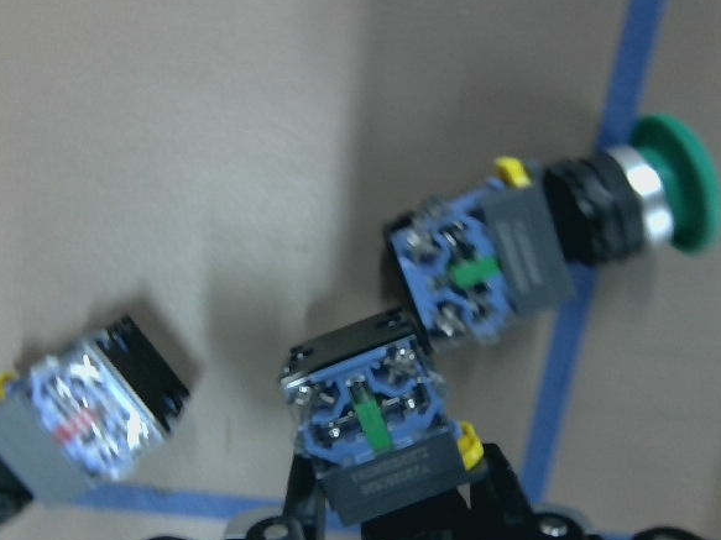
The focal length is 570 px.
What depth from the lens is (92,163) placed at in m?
0.160

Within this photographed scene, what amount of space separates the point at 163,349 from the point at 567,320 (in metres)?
0.123

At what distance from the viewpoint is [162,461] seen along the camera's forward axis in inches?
7.04

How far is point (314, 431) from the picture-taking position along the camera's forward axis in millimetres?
129

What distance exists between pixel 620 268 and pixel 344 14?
0.360 ft

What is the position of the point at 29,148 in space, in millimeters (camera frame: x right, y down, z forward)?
(-92, -34, 158)

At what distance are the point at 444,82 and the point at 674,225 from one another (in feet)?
0.232

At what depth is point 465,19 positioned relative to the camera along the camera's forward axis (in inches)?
6.16

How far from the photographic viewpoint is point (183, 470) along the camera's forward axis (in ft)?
0.590

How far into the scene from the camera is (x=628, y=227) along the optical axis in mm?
143

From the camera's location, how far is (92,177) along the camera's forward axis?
0.161m

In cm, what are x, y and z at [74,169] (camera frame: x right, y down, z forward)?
(-8.0, -2.8, 16.0)

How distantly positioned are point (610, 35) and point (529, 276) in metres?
0.073

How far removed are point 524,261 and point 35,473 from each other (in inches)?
5.35

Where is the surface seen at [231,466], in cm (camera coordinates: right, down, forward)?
(-4.1, 6.2, 18.0)

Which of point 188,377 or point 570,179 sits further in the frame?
point 188,377

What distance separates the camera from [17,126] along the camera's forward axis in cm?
15.7

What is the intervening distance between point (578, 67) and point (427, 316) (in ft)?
0.271

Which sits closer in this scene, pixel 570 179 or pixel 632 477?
pixel 570 179

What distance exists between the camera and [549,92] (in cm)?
16.3

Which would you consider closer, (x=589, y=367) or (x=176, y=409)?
(x=176, y=409)
